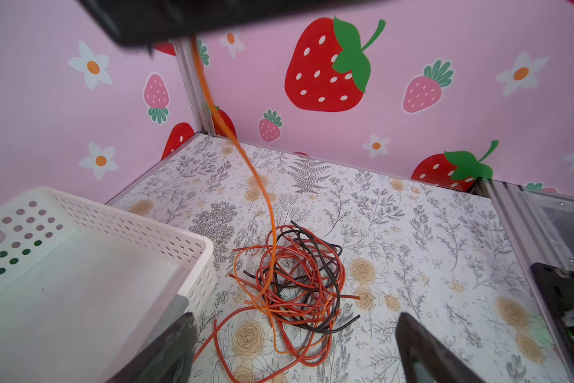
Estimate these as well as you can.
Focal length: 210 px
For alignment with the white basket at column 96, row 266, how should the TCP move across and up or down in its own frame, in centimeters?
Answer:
29.2 centimeters to the left and 13.3 centimeters down
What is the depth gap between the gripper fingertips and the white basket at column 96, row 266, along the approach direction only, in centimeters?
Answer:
about 18.2 centimeters
